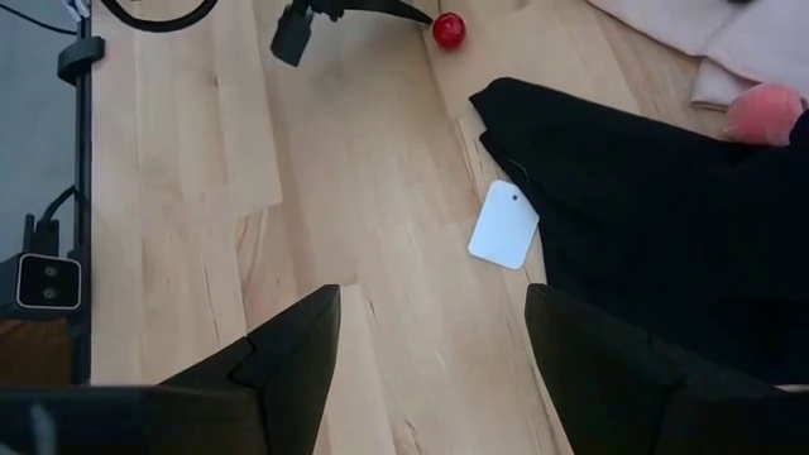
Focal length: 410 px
Question: What does the small white tag measure across?
[A] 2.4 centimeters
[B] 3.5 centimeters
[C] 1.1 centimeters
[D] 1.6 centimeters
Answer: B

Question: What is the length of the small white tag at its widest or tallest, whichever is longer?
[A] 9.6 centimeters
[B] 5.0 centimeters
Answer: B

